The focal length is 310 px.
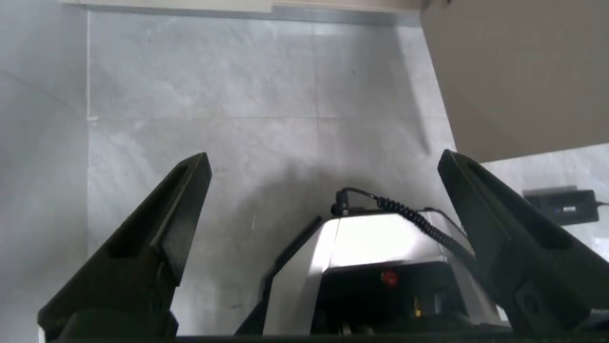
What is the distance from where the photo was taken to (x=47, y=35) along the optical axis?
60.2 cm

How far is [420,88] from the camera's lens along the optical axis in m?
0.91

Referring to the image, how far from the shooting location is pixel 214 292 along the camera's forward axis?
2.516ft

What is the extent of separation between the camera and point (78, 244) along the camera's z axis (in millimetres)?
696

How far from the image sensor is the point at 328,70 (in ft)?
2.84

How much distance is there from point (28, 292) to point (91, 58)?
53.8cm

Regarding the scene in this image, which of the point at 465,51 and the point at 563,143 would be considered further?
the point at 465,51

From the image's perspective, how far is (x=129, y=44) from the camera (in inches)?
30.51

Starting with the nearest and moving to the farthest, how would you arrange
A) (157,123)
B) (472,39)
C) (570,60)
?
(570,60) < (472,39) < (157,123)

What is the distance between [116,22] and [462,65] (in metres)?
0.84

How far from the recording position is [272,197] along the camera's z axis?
0.81 meters

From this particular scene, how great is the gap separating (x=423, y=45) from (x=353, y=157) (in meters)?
0.41

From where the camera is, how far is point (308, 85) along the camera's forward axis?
2.796 feet

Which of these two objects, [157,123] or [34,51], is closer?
[34,51]

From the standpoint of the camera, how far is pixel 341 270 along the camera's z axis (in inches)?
22.56

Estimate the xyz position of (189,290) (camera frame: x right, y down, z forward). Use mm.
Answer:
(-272, 274, 754)

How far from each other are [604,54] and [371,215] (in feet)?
1.38

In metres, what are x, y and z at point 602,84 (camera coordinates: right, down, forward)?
(0.447, -0.138, 0.457)

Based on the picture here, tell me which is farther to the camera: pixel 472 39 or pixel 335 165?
pixel 335 165

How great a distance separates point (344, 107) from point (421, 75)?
0.26m

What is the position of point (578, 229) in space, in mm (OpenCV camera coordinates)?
(828, 156, 921)

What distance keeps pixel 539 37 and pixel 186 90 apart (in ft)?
2.47

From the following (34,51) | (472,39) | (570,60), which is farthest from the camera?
(472,39)
